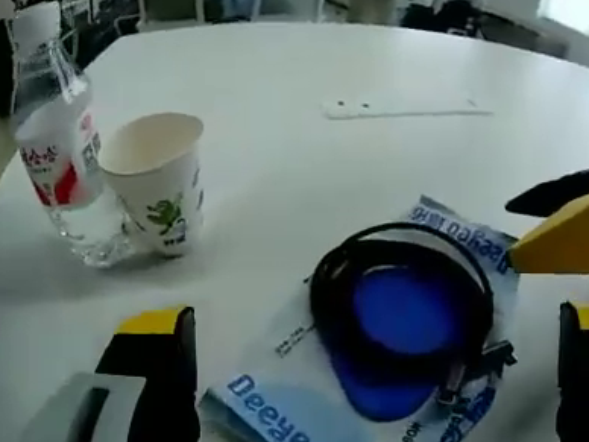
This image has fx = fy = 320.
I'm checking: the smooth white round table at (x=305, y=104) further than 20cm from the camera? (yes/no)
Yes
Does the gap between the lens and point (x=454, y=365) exceed 10cm? (yes/no)
Yes
Determine whether point (x=396, y=202) is located at a distance greater than 10cm from the camera. (yes/no)
Yes
Which is the more faraway one, the white paper cup at (x=158, y=179) or the thin white strip at (x=404, y=108)?
The thin white strip
What distance separates point (x=471, y=61) from the camera?
64cm
is point (x=128, y=382) closer than 30cm to the camera
(yes/no)
Yes
What's the z-distance of point (x=275, y=202) from the camera?
27cm
Point (x=93, y=128) is how far from the camera?
17cm
